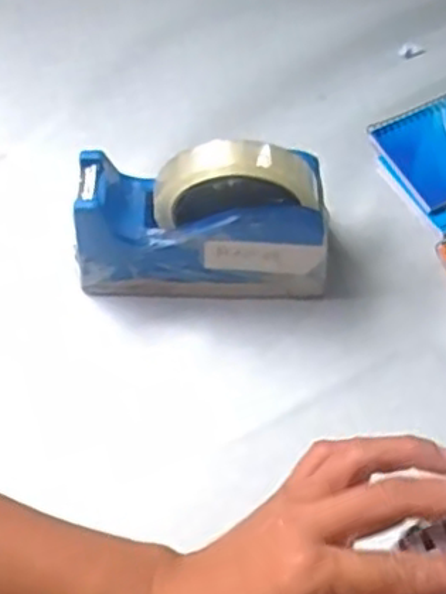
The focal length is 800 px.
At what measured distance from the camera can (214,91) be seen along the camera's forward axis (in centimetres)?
62.3

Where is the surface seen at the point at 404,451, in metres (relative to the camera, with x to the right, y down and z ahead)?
(0.077, 0.065, 0.342)

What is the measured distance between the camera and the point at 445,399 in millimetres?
502

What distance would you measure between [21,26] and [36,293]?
9.81 inches

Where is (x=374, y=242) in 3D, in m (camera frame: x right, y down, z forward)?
(0.107, -0.039, 0.561)

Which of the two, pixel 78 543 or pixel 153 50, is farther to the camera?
pixel 153 50

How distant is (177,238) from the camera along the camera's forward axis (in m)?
0.493

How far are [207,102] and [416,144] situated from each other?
0.166 metres

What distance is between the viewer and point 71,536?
1.189 feet

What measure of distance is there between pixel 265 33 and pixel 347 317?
266 mm

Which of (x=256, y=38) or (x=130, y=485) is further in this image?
(x=256, y=38)

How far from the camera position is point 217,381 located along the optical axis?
20.02 inches

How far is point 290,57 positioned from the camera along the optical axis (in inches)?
24.86

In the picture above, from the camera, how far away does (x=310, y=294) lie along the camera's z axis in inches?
21.01

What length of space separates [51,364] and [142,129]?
19.5cm

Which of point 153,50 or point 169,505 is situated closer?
point 169,505

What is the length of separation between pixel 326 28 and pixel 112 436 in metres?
0.375

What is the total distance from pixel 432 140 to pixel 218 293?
20.5 cm

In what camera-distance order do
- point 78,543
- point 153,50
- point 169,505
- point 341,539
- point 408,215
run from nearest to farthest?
point 341,539 → point 78,543 → point 169,505 → point 408,215 → point 153,50

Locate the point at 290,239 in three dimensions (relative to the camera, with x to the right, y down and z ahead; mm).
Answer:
(42, -35, 490)

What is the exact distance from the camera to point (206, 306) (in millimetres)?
535

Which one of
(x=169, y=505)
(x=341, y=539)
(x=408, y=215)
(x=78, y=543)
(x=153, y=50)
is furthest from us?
(x=153, y=50)

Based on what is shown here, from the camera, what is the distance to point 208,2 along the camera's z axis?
2.181 ft
